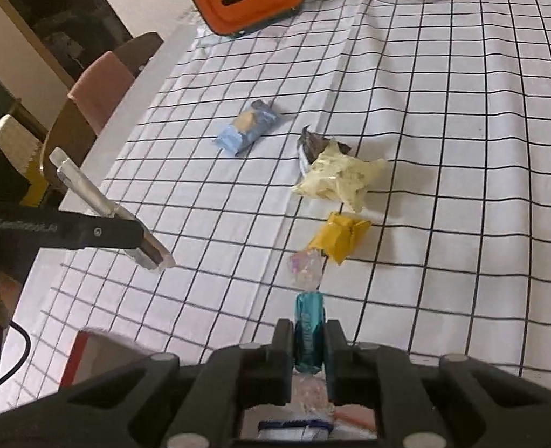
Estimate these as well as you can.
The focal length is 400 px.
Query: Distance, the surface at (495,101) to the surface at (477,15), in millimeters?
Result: 203
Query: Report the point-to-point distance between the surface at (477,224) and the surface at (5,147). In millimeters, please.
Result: 2051
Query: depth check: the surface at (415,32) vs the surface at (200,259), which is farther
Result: surface at (415,32)
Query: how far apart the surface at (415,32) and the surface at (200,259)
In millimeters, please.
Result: 433
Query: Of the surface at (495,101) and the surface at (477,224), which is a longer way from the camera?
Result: surface at (495,101)
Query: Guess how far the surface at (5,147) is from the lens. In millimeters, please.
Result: 1642
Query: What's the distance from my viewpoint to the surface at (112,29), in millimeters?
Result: 2934
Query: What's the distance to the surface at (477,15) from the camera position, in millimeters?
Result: 487
